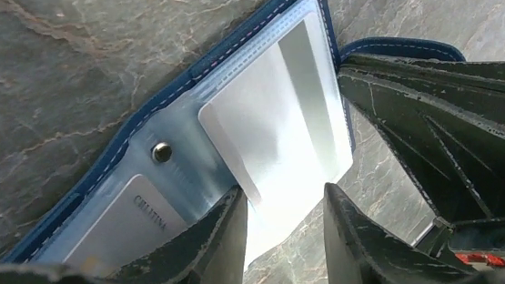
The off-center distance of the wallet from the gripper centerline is 0.5 inches left.
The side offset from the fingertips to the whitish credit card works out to 1.7 inches left.
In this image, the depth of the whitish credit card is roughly 4.6 inches.
